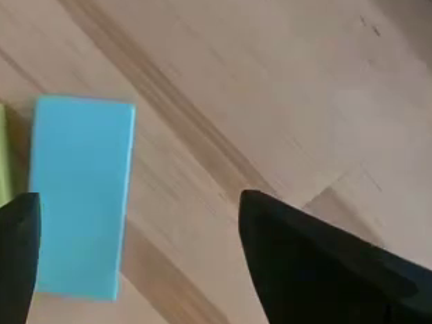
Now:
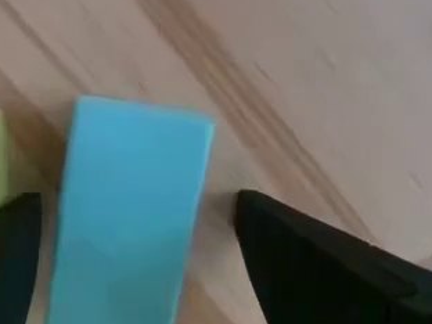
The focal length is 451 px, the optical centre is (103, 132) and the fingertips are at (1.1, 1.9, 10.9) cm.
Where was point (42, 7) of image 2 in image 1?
[8, 32]
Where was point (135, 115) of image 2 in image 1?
[78, 105]
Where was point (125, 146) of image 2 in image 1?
[73, 128]
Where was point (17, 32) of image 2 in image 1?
out of view
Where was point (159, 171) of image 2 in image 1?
[99, 145]
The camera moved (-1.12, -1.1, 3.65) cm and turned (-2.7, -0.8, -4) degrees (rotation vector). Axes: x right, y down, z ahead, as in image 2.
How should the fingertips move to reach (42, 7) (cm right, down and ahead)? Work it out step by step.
Match in image 1: (8, 32)
Lens distortion: small
Corrected for the turn = (8, 32) rotated by (2.7, 0.8, 4) degrees = (21, 4)
Disparity in x = 21 - 42 = -21 px
Pixels from centre = 21 - 103 = -82 px
Depth = (focal length * move right - pixels from centre * move ahead) / disparity = (451 * (-1.12) - (-82) * 3.65) / (-21) = (-505.12 - (-299.3)) / (-21) = -205.82 / (-21) = 9.8 cm
Right of the camera = (x - centre x) * depth / focal length = (42 - 103) * 9.8 / 451 = -1.3 cm
Down from the camera = (y - centre y) * depth / focal length = (7 - 132) * 9.8 / 451 = -2.7 cm
From the fingertips = (right, down, depth) - fingertips = (-1.3, -2.7, 9.8) - (1.1, 1.9, 10.9) = (-2.4, -4.6, -1.1) cm
Is that point where the fingertips would close? no
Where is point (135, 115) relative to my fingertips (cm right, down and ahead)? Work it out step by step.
Match in image 1: (78, 105)
Lens distortion: small
Corrected for the turn = (78, 105) rotated by (2.7, 0.8, 4) degrees = (87, 82)
Disparity in x = 87 - 135 = -48 px
Pixels from centre = 87 - 103 = -16 px
Depth = (focal length * move right - pixels from centre * move ahead) / disparity = (451 * (-1.12) - (-16) * 3.65) / (-48) = (-505.12 - (-58.4)) / (-48) = -446.72 / (-48) = 9.3 cm
Right of the camera = (x - centre x) * depth / focal length = (135 - 103) * 9.3 / 451 = 0.7 cm
Down from the camera = (y - centre y) * depth / focal length = (115 - 132) * 9.3 / 451 = -0.4 cm
From the fingertips = (right, down, depth) - fingertips = (0.7, -0.4, 9.3) - (1.1, 1.9, 10.9) = (-0.4, -2.3, -1.6) cm
Is that point where the fingertips would close? no
